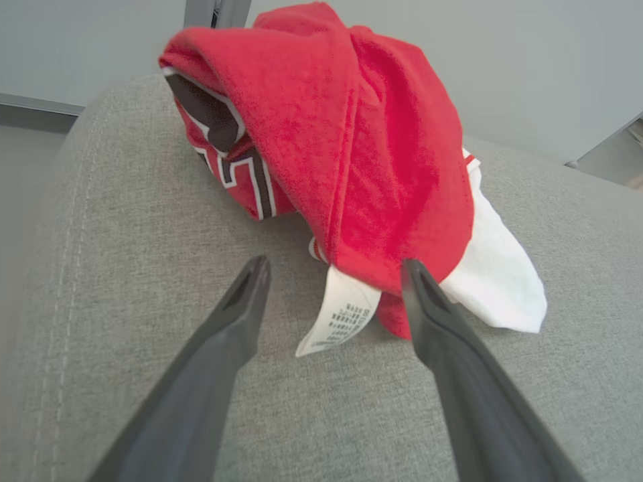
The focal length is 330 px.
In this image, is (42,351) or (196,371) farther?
(42,351)

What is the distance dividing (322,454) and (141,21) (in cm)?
56.0

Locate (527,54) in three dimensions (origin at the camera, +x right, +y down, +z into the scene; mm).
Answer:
(375, -339, 601)

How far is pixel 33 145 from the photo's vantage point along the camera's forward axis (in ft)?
1.860

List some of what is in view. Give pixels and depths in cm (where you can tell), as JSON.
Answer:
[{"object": "red jersey", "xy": [349, 132]}, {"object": "seat", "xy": [161, 334], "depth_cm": 13.3}]

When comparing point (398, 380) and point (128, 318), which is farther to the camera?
point (398, 380)

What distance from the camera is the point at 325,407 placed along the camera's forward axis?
14.2 centimetres

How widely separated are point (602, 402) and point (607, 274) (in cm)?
14.9

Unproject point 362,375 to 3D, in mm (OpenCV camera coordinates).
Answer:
(20, 65, 155)

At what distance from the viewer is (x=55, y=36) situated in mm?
441

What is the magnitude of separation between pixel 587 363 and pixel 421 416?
0.480 ft

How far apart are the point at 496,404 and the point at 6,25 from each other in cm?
64.7

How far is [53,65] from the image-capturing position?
46.8 centimetres

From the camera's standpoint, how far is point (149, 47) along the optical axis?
48.0cm

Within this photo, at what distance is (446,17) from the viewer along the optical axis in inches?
20.87

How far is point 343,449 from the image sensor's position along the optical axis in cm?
13.3

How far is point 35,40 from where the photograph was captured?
1.439 feet

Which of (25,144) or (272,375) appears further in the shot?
(25,144)
